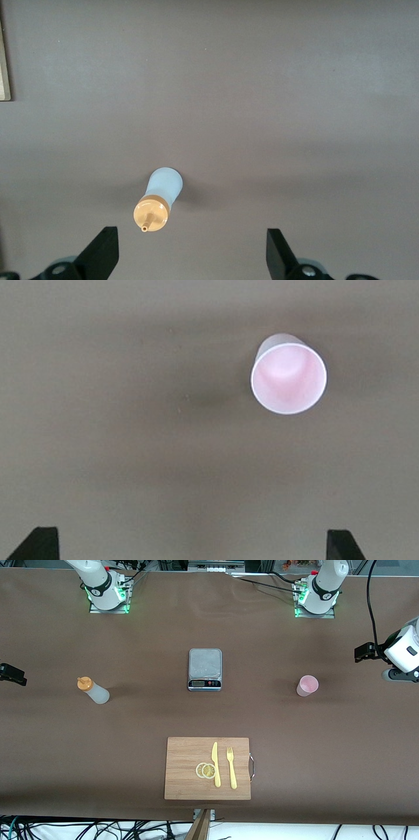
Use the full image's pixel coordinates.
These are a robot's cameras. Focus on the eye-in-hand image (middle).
**Question:** How far does the hand have to reach forward to get level with the pink cup seen at x=289, y=376?
**Answer:** 0.369 m.

**Question:** Please report the left/right offset of the pink cup seen at x=289, y=376 from the gripper.
**Answer:** 0.086 m to the right.

